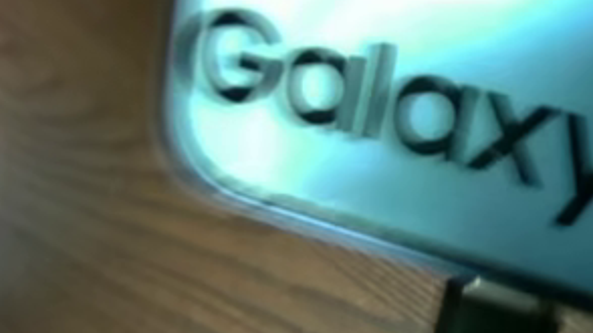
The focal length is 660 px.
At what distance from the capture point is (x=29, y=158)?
36.0cm

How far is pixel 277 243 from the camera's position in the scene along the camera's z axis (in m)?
0.285

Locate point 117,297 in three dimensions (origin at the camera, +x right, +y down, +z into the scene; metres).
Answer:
(-0.081, 0.062, 0.322)

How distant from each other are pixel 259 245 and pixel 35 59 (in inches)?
6.36

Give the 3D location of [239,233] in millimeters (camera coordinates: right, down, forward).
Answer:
(-24, 29, 295)

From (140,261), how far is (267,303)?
0.229ft

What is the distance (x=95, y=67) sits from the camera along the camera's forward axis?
1.135ft

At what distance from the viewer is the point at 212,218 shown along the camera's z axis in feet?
0.991

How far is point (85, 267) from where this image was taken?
33.3cm

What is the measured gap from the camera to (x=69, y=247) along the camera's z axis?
34.0 centimetres

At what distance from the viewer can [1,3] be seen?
1.257 ft

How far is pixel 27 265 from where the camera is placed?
13.85 inches

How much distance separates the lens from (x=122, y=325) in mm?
319

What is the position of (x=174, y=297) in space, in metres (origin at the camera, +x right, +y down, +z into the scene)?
(-0.053, 0.060, 0.307)
